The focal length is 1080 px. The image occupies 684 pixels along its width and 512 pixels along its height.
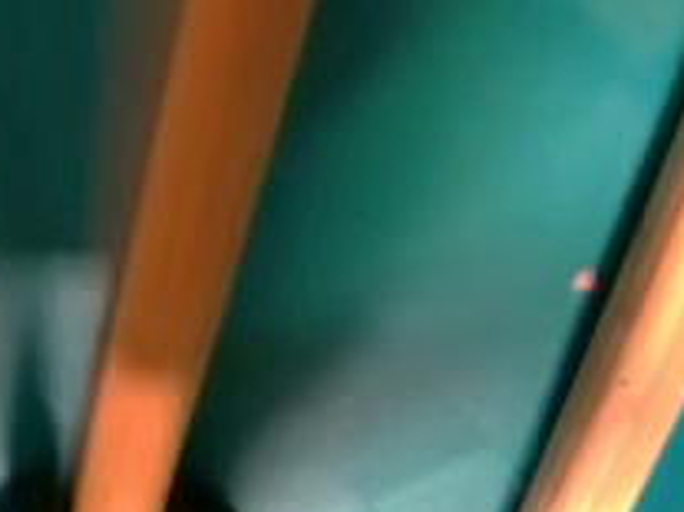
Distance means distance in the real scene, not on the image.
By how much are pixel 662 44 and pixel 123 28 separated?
36mm

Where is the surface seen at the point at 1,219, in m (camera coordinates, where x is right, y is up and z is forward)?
(-0.026, 0.003, 0.079)

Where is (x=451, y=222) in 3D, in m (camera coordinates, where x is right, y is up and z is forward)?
(0.008, 0.003, 0.084)

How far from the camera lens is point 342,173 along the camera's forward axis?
79 millimetres

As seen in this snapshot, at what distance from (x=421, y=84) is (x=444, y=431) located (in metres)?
0.03

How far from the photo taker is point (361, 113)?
77 millimetres

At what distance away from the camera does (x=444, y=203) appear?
3.25 inches

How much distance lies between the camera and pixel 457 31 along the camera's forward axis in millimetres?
74

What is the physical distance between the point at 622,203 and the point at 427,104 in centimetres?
1.7

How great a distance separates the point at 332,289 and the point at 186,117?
0.81 inches

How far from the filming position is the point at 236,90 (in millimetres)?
71

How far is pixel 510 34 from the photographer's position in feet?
0.24

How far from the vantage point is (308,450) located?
96mm

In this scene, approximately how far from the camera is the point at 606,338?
90 millimetres

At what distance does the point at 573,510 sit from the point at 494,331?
0.059 feet

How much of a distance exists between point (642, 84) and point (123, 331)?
0.133 ft

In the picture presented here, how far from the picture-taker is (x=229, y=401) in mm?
91

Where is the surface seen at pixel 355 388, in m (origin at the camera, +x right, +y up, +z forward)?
(0.001, -0.011, 0.093)
